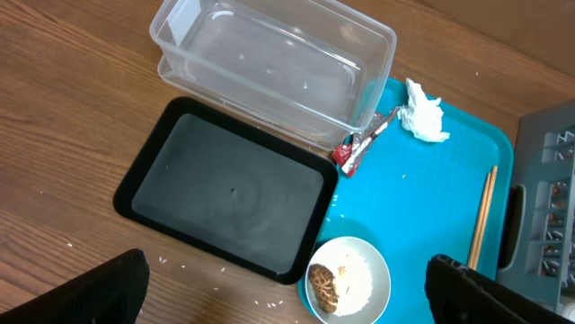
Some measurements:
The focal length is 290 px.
quick check: the teal tray seen at 410,212 left or right of the tool tip
Tell me briefly.
Answer: Right!
Determine the axial distance between the fingertips and the bowl seen at 344,244. Tell me briefly.
Answer: About 26.8cm.
Advance the TCP 20cm along its approach direction: would it remain short of the teal tray seen at 410,212? Yes or no?
Answer: yes
Estimate the left/right move needed to align the gripper with the bowl seen at 344,244. Tell me briefly.
Answer: About 8.5cm to the right, I think.
Is the black tray seen at 225,187 positioned to the left or right of the gripper in this frame? Tell me briefly.
Answer: Left, I think.
